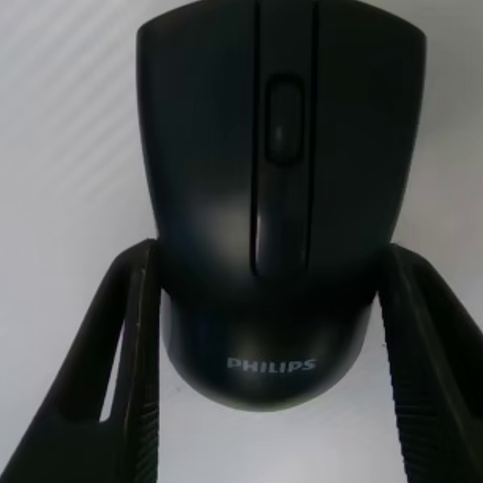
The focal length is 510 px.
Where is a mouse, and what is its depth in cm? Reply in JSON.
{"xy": [283, 78], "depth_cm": 9.3}
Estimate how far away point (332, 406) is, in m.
0.19
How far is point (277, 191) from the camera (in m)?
0.10
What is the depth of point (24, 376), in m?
0.19
